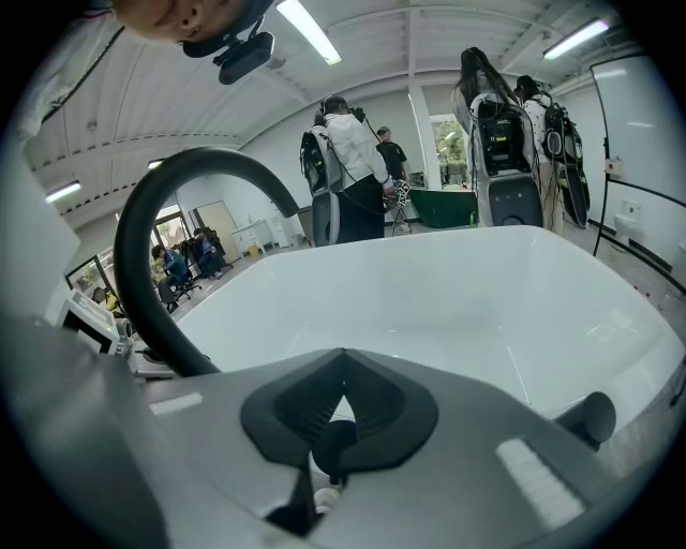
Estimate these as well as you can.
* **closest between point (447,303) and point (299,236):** point (447,303)
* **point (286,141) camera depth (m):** 2.59
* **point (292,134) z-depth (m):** 2.52
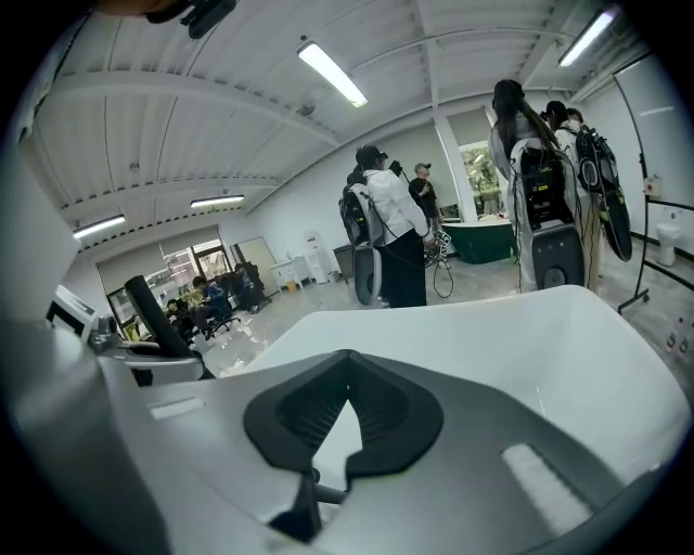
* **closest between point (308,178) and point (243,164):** point (243,164)
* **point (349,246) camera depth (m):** 2.92
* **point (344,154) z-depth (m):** 2.79
